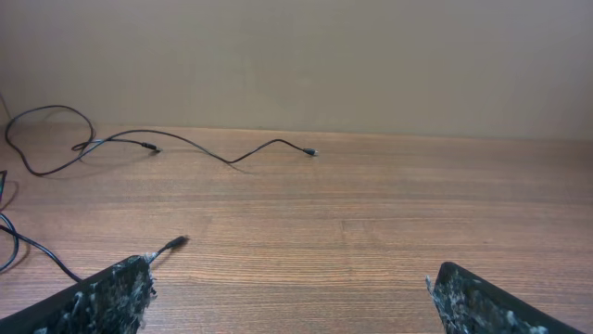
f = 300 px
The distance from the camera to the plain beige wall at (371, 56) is 56 centimetres.
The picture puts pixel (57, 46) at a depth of 54 centimetres.
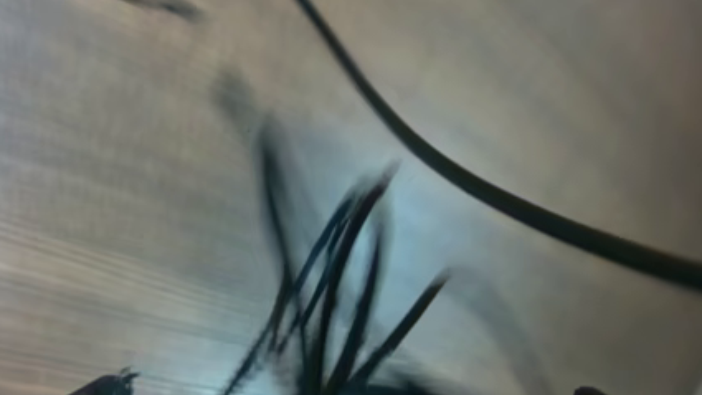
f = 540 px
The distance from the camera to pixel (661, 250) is 64 centimetres.
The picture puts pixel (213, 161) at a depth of 34 centimetres.
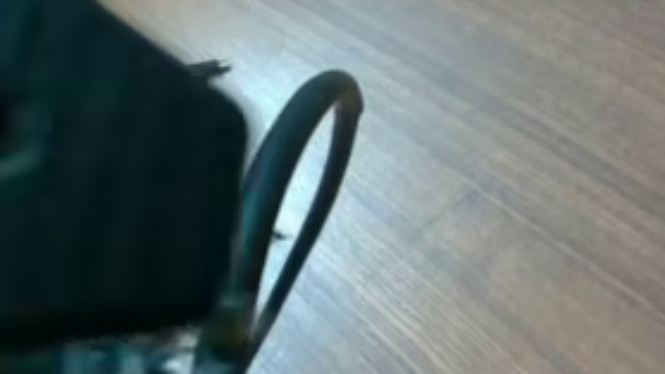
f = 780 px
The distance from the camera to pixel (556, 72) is 51 centimetres.
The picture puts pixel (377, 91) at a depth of 52 centimetres.
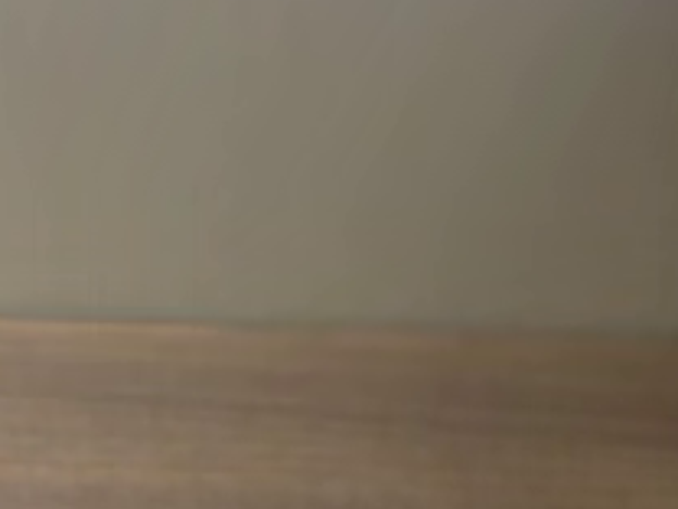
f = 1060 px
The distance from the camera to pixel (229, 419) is 52 centimetres.
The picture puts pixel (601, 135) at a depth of 61 centimetres.
